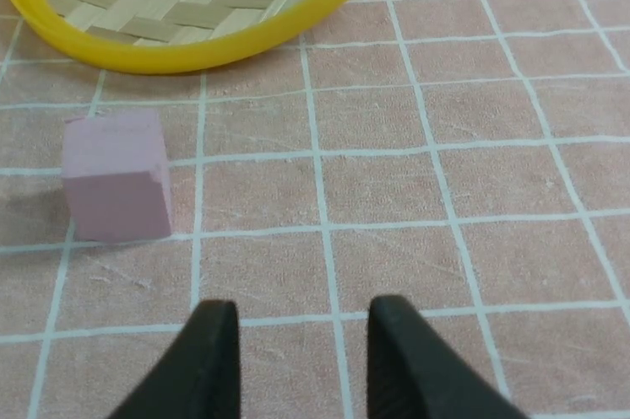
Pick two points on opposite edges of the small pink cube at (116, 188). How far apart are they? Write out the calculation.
Real span ≈ 4.8 cm
Edges: (109, 114), (121, 242)
Span in the image = √((121 − 109)² + (242 − 114)²) = 129 px
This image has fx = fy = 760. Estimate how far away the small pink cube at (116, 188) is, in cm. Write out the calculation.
Depth = focal length × real span ÷ span in the image = 760 × 4.8 ÷ 129 = 28.3 cm
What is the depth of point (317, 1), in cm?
34.3
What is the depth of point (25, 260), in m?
0.282
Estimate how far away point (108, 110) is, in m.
0.343
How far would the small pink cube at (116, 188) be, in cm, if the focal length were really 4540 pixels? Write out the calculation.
Depth = focal length × real span ÷ span in the image = 4540 × 4.8 ÷ 129 = 168.9 cm
